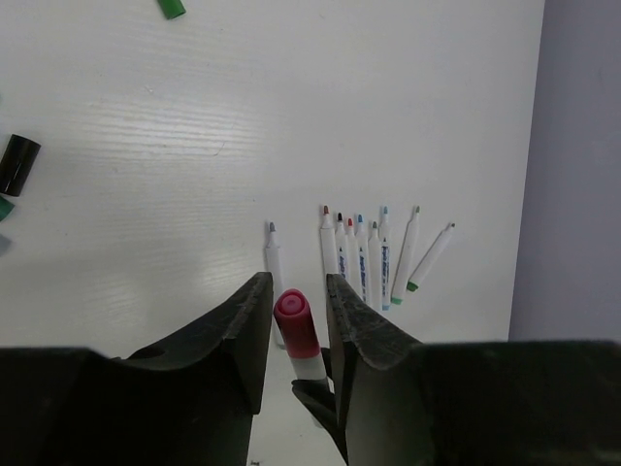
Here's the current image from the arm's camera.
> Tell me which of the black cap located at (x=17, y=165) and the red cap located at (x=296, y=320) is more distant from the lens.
black cap
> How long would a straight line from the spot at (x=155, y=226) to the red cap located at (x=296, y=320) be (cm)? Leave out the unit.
15.8
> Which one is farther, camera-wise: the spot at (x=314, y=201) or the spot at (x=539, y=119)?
spot at (x=539, y=119)
